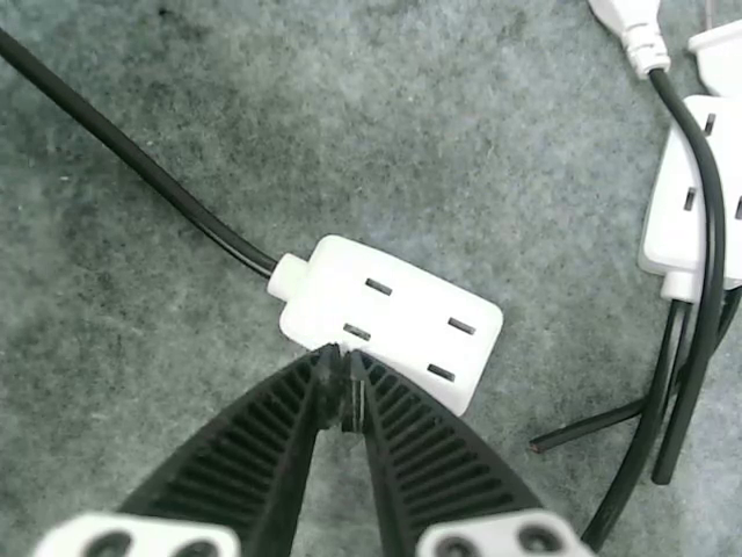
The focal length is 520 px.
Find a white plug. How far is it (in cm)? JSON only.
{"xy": [356, 298], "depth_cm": 13.3}
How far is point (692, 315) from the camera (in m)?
0.15
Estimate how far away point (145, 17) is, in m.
0.15
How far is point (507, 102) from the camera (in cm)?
16.1
